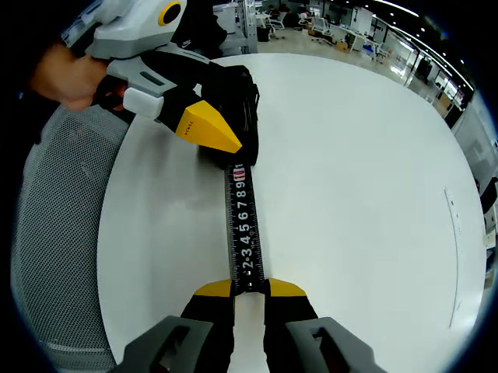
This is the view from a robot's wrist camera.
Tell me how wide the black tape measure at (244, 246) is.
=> Around 2.2 cm across.
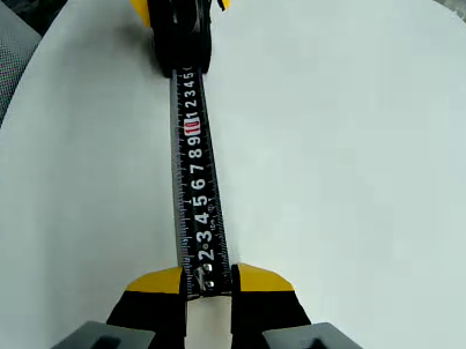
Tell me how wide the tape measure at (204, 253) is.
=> Around 2.2 cm across.
